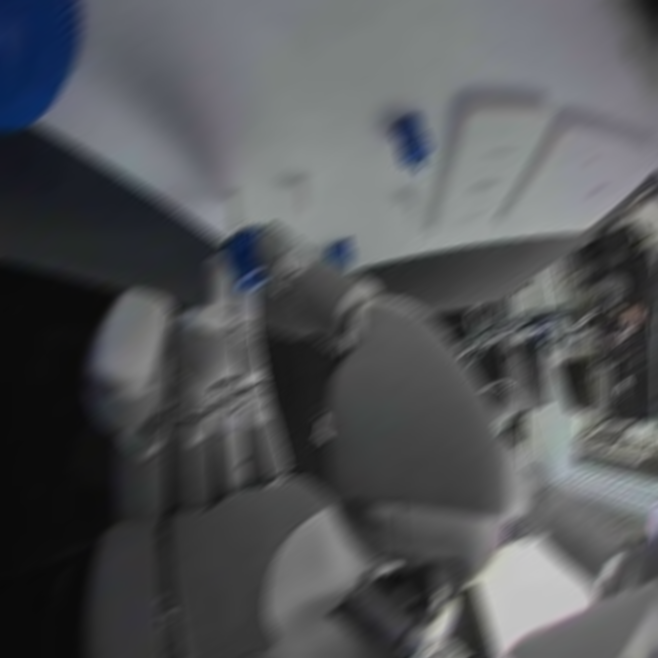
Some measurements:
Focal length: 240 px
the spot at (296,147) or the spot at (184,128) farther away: The spot at (296,147)
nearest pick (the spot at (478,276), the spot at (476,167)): The spot at (476,167)
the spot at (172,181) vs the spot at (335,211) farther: The spot at (335,211)
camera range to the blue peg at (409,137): 9.4 centimetres
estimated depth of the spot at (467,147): 10.3 centimetres
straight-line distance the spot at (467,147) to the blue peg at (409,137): 3.8 centimetres
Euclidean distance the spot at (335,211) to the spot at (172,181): 10.5 centimetres
